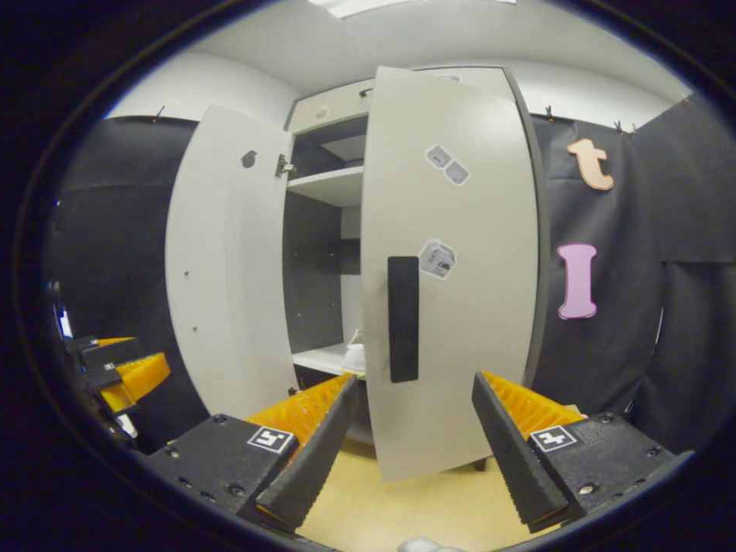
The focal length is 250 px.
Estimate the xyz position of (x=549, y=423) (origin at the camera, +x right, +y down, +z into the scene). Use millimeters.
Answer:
(73, 72, 63)

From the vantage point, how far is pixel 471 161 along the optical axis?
274mm

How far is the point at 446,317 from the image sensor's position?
285mm

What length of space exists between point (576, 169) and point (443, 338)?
970 millimetres

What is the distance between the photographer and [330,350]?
24.70 inches

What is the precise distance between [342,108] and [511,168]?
0.381 m

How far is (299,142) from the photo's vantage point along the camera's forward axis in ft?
1.639

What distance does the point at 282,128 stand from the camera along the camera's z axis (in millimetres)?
473

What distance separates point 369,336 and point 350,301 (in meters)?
0.474

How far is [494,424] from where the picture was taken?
0.086 metres

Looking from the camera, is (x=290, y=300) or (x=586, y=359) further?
(x=586, y=359)

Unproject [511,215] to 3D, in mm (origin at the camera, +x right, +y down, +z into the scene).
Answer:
(195, -97, 286)

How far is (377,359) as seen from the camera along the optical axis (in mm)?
276

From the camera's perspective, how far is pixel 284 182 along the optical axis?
48.7 centimetres

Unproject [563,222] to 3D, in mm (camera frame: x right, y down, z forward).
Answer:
(714, -237, 673)

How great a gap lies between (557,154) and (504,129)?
721 millimetres

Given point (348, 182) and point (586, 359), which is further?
point (586, 359)

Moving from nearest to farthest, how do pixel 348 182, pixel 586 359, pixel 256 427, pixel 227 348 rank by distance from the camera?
pixel 256 427, pixel 227 348, pixel 348 182, pixel 586 359

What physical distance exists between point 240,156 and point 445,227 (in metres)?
0.397

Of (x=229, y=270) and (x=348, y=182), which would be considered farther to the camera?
(x=348, y=182)

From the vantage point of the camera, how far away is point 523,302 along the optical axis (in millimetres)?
297

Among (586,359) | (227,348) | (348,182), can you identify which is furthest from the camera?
(586,359)

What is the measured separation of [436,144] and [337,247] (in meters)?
0.500
